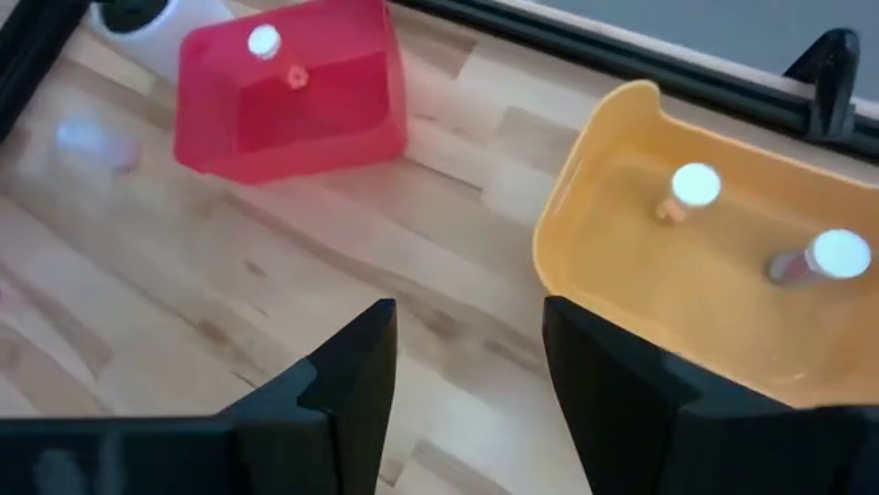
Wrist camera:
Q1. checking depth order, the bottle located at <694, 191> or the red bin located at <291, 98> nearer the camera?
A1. The bottle is closest.

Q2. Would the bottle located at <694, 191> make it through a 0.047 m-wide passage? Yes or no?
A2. yes

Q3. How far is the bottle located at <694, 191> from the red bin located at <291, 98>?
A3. Close to 34.6 cm.

